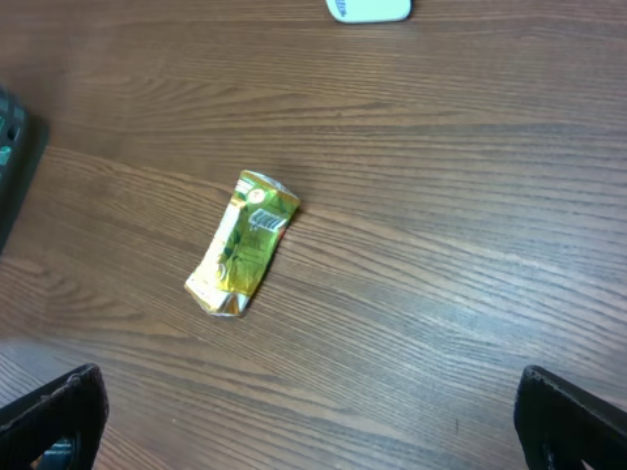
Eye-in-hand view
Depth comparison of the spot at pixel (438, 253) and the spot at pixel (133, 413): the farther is the spot at pixel (133, 413).
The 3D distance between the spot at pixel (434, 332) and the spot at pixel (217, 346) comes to 213 mm.
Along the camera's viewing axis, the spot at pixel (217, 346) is 426 mm out.
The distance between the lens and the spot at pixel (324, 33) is 477 mm.
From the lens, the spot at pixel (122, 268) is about 501 mm away.
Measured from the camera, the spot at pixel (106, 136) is 572 mm away.
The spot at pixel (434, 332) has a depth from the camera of 353 mm.
